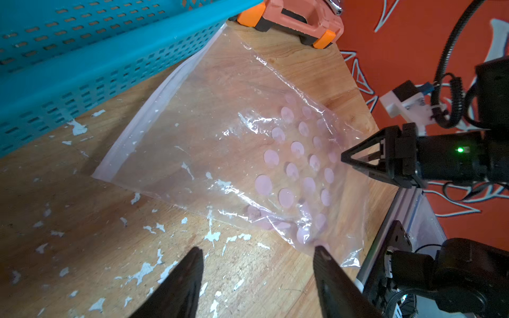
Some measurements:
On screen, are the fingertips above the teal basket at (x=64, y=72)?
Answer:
no
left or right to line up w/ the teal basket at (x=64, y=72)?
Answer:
left
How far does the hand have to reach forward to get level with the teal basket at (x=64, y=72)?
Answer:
0.026 m
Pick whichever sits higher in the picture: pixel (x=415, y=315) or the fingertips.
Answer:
the fingertips
